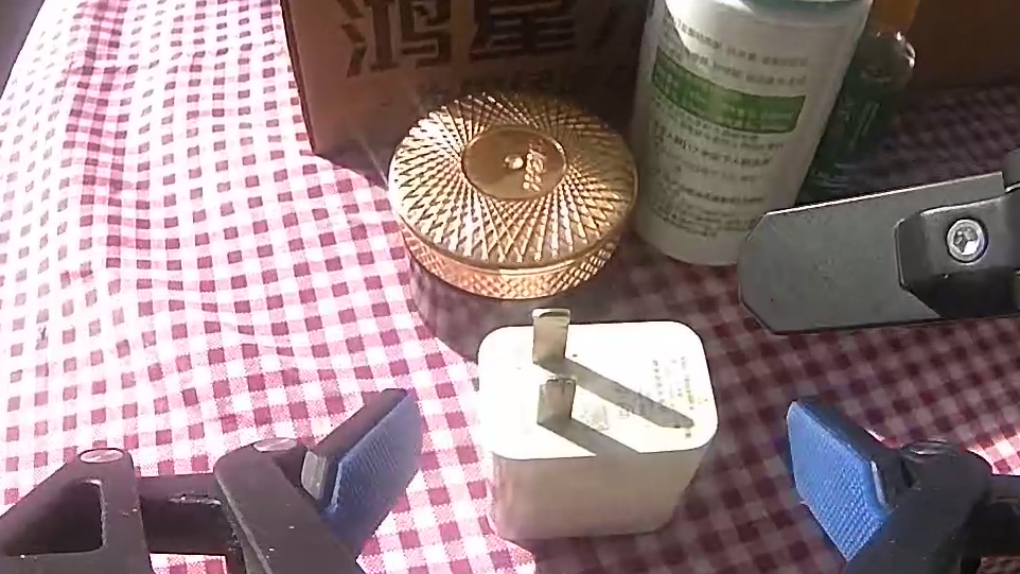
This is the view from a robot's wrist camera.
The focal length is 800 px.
Q: If this photo were rotated 90 degrees clockwise, would the white bottle at [751, 52] end up below or above the white plug adapter?
A: below
Q: If the image were spun a whole turn in its own plane, would the small green dropper bottle at [878, 84] lie to the right or left of the white plug adapter?
A: right
Q: If this photo were cropped to just its left half, would most of the red-and-white checked cloth at [178, 158] survive the crop?
A: yes
